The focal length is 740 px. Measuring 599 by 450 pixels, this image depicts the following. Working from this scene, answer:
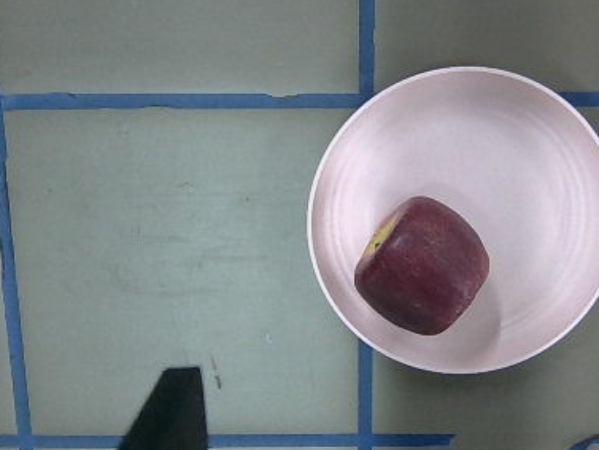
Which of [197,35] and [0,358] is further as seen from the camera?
[0,358]

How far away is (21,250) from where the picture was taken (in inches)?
20.26

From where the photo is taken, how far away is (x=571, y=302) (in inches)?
18.50

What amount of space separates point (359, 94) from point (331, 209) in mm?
76

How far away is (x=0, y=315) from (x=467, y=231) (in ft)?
1.05

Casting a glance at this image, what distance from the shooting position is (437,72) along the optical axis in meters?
0.44

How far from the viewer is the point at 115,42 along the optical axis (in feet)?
1.57

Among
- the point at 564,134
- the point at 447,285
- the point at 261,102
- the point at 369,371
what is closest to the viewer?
the point at 447,285

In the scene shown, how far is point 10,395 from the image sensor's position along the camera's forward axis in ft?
1.77

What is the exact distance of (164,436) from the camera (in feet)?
0.40

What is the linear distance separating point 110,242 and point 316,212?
0.468 ft

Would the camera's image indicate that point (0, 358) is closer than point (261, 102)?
No

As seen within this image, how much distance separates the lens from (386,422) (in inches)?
20.54

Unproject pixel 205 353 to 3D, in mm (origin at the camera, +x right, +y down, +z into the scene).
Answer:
(-63, 88, 521)

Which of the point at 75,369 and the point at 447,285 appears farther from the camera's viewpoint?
the point at 75,369

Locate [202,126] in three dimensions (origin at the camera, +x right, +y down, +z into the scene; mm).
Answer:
(-62, -64, 485)

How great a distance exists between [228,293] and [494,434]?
0.21 meters

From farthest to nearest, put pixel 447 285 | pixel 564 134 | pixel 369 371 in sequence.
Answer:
1. pixel 369 371
2. pixel 564 134
3. pixel 447 285

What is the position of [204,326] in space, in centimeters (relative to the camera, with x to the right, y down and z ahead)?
(-6.4, 6.9, 51.7)

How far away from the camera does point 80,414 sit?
0.54 meters

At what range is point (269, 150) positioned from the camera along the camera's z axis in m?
0.48

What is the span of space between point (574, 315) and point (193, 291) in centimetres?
25.2

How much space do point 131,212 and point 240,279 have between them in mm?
84
